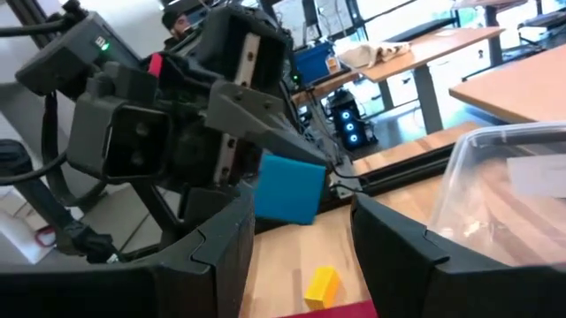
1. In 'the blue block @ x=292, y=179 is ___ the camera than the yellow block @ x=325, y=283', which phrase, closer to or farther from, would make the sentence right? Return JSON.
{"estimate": "closer to"}
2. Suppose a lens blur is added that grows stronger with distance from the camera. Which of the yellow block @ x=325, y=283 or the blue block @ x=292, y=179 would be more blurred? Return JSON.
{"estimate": "the yellow block"}
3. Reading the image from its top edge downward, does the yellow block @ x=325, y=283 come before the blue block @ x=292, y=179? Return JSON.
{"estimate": "no"}
